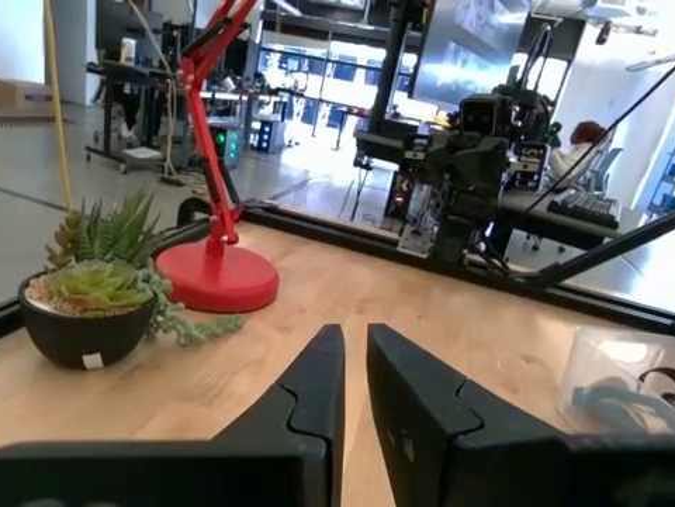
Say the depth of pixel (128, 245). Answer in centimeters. 37.4 cm or so.
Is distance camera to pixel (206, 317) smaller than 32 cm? No.
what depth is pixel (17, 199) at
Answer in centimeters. Estimated at 284.9 cm.
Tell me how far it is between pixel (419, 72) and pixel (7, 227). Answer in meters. I'd say 2.431 m.
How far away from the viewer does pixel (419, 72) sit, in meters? About 1.223 m.
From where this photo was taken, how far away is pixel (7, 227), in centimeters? It's roughly 244.2 cm from the lens.
